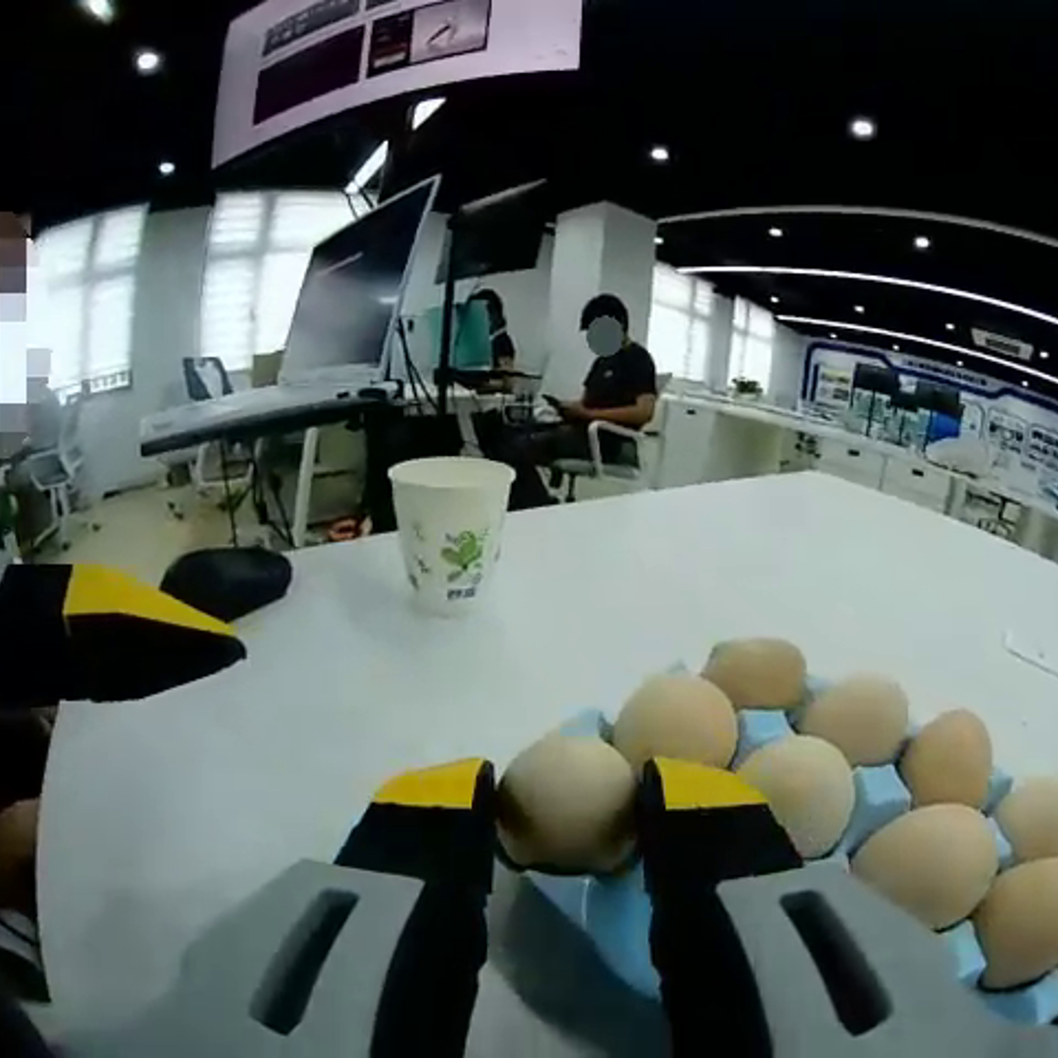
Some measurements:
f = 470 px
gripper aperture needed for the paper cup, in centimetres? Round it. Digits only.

6

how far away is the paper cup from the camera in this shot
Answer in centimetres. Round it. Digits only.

23

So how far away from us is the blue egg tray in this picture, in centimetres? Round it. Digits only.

9

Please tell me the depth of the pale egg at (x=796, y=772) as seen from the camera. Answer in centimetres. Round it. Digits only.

10

